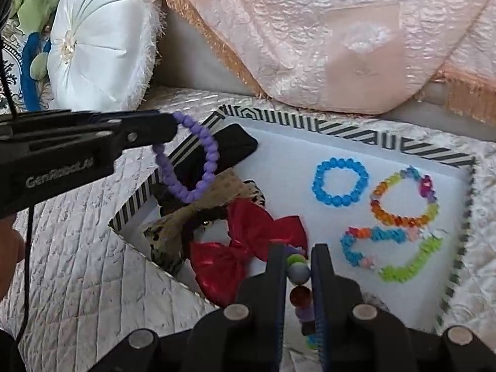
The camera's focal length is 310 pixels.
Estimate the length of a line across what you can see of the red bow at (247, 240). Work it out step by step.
Actual size ≈ 9.4 cm
Endpoints: (195, 277), (281, 217)
Apparent size = √((281 − 195)² + (277 − 217)²) = 105 px
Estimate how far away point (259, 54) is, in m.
0.39
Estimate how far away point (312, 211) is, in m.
0.30
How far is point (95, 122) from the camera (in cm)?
15.6
